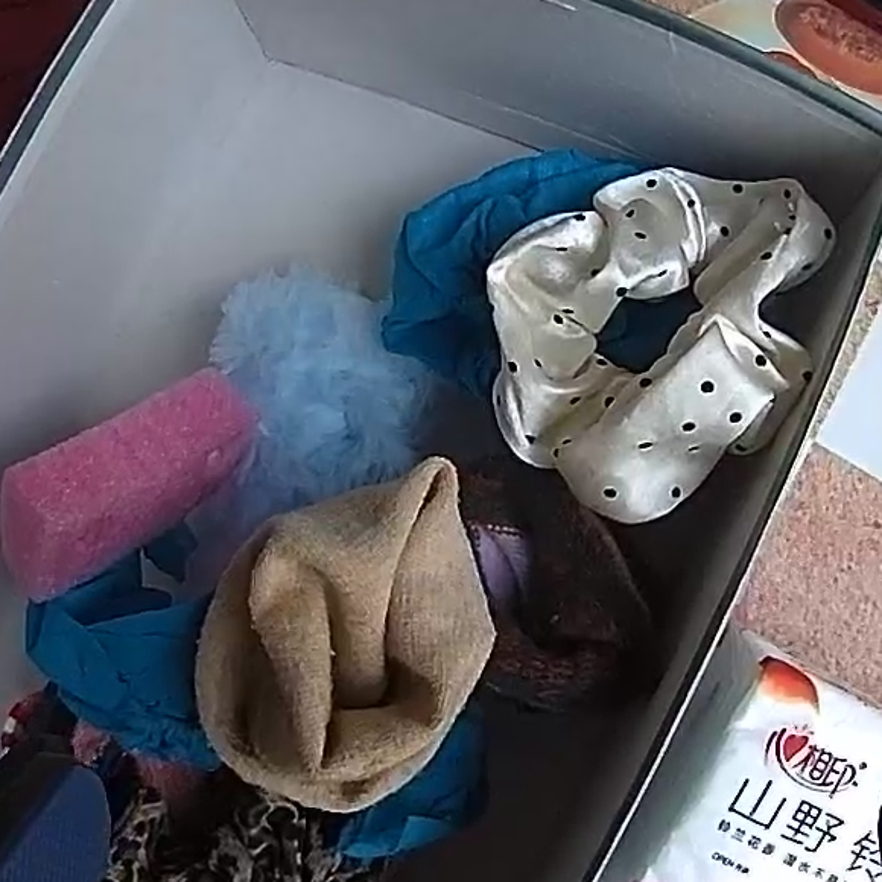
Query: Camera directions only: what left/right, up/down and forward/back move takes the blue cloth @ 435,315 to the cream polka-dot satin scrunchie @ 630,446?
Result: 0.043 m to the right; 0.037 m down; 0.050 m back
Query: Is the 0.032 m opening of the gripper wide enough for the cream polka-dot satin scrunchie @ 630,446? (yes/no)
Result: no
